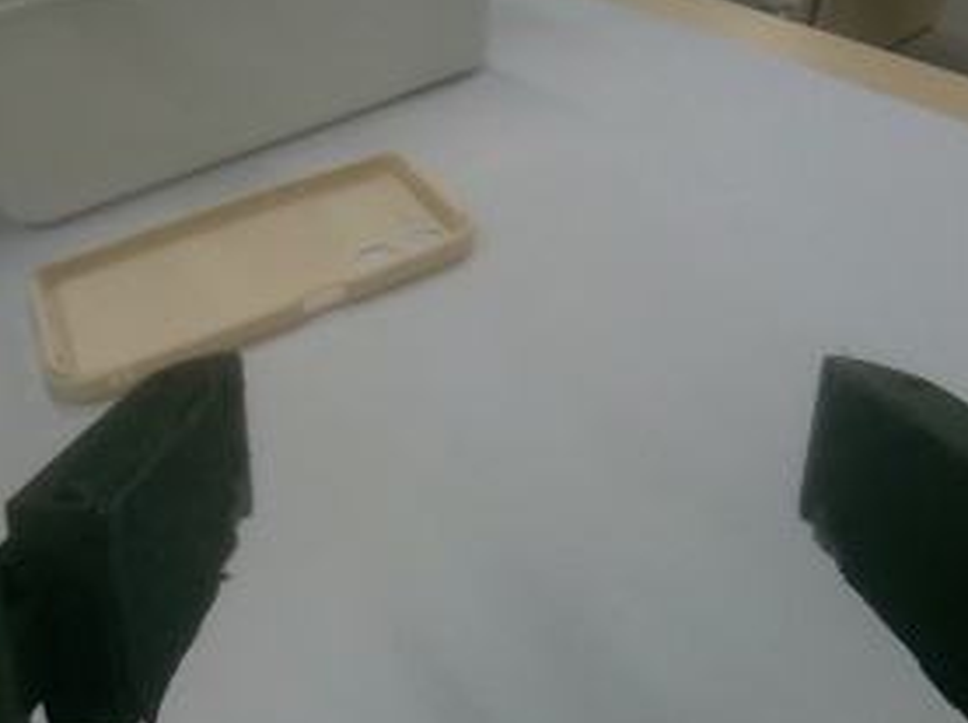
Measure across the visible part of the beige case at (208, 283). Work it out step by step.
Real span ≈ 16.7 cm
Edges: (38, 344), (447, 200)
Apparent span = sqrt((447 - 38)^2 + (344 - 200)^2) = 434 px
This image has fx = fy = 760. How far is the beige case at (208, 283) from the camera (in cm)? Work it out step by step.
Depth = focal length * real span / apparent span = 760 * 16.7 / 434 = 29.2 cm
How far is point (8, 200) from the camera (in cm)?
32.6
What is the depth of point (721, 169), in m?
0.343
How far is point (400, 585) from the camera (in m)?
0.205
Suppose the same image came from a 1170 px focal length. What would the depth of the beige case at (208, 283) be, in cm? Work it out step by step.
Depth = focal length * real span / apparent span = 1170 * 16.7 / 434 = 45.0 cm
